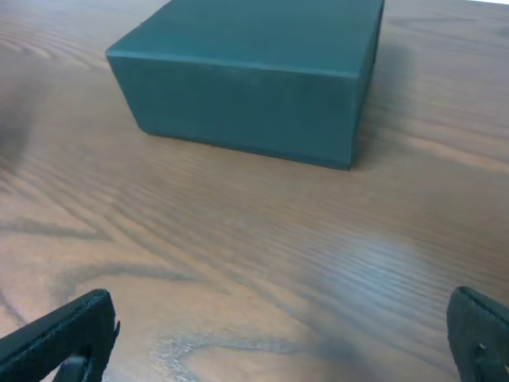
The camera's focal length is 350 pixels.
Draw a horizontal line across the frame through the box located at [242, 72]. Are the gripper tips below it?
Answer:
yes
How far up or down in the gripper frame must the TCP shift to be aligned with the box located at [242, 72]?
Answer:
up: 4.5 cm
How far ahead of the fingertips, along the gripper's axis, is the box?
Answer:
approx. 18.7 cm
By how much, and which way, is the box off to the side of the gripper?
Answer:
left: 2.5 cm
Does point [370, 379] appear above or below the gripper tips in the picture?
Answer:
below
